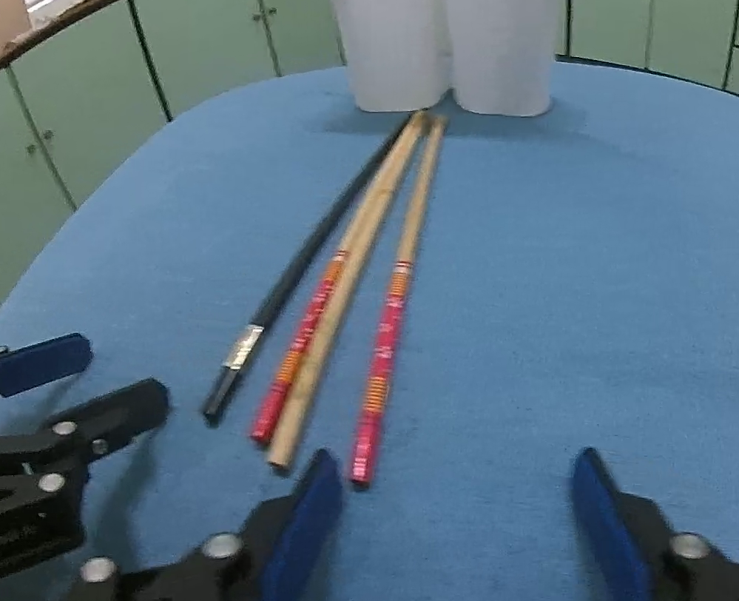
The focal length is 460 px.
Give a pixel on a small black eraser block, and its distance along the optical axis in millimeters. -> small black eraser block not visible
